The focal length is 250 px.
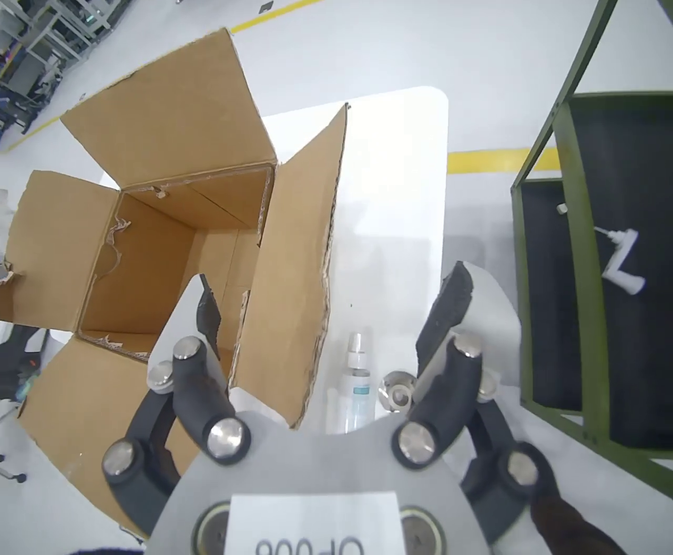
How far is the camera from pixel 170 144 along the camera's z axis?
0.974 ft

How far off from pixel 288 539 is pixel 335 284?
1.144 ft

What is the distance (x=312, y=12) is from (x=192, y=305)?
7.510ft

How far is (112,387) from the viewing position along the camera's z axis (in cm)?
27.6

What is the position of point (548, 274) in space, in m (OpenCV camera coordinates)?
(0.628, 0.012, 0.682)

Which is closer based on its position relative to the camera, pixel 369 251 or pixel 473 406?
pixel 473 406

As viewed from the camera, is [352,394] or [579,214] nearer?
[352,394]

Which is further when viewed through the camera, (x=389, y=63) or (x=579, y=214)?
(x=389, y=63)

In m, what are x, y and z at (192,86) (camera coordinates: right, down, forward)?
(-0.131, -0.179, 0.236)

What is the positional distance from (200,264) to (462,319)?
51.4 cm

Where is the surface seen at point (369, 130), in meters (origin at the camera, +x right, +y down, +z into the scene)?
(0.073, -0.245, 0.433)

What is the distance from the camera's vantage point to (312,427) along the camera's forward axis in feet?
1.147

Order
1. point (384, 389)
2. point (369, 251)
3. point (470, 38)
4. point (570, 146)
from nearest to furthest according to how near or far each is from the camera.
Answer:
point (384, 389)
point (369, 251)
point (570, 146)
point (470, 38)

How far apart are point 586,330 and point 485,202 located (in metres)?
0.646

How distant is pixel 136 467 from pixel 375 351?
31.1 cm

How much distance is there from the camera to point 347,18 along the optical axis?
1.454 meters

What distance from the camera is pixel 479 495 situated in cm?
6.0

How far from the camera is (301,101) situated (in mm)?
1400

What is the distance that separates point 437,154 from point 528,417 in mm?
857

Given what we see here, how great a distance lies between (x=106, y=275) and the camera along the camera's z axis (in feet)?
1.255

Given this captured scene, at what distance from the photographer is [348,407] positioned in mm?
339

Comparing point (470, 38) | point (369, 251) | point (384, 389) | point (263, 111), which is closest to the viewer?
point (384, 389)

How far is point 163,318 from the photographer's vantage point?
1.536ft
